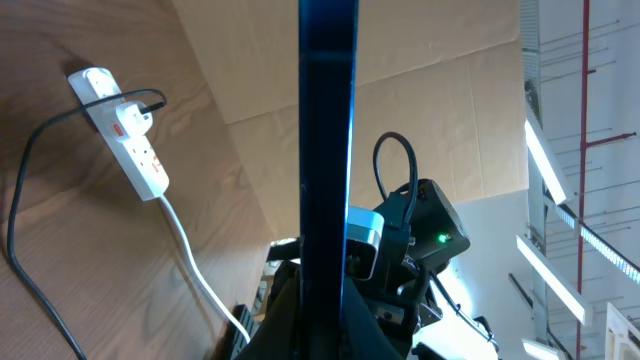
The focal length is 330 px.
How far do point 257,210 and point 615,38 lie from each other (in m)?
3.35

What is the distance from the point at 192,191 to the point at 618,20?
3.54 metres

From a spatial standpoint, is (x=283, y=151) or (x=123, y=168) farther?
(x=283, y=151)

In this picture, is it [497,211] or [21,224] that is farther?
[497,211]

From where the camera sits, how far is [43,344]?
1.078ft

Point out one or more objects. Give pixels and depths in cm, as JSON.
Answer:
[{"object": "socket", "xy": [140, 150], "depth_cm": 50.4}, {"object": "phone", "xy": [328, 150], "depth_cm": 5.9}, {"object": "white adapter", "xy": [95, 82], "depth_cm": 44.4}]

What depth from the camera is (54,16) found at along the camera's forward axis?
1.452ft

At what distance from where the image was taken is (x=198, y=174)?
27.83 inches

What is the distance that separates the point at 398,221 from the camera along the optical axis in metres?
0.26

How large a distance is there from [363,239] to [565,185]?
3648 millimetres

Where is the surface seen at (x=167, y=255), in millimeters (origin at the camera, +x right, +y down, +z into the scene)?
(-260, 126, 543)

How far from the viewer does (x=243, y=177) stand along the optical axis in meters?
0.95

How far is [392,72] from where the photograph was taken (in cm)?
80.9

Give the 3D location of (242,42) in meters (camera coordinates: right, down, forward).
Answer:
(-0.203, -0.350, 0.820)

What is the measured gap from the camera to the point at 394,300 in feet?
0.73

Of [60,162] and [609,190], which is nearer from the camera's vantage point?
[60,162]

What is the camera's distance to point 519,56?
763mm

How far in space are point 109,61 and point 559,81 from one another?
343.2 centimetres
